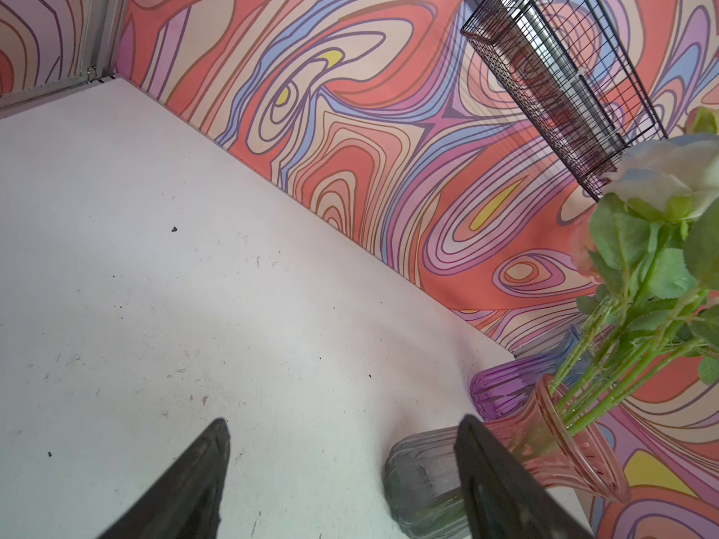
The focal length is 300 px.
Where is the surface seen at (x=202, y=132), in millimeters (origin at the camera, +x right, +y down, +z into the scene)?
(-305, -248, 559)

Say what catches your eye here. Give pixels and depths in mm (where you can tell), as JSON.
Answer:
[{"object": "pink-rimmed glass vase", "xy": [425, 471]}, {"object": "purple-blue vase", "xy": [499, 386], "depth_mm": 590}]

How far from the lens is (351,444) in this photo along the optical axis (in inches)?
14.44

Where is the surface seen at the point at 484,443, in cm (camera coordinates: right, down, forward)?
(3.3, 4.3, 8.4)

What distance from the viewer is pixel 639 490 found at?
0.664 m

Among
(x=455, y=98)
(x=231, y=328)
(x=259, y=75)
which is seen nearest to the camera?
(x=231, y=328)

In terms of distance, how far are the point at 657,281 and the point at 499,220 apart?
1.571 feet

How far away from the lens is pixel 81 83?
1.453 feet

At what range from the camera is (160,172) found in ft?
1.330

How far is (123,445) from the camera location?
0.739ft

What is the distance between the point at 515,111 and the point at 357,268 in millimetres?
402

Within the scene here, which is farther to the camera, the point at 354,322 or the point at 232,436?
the point at 354,322

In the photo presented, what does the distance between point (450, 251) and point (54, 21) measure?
2.577ft

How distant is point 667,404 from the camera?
27.23 inches

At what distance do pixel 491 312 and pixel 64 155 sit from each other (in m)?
0.928

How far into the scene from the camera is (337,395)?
15.57 inches

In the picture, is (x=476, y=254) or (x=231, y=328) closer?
(x=231, y=328)

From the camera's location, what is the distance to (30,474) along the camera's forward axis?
0.609 ft
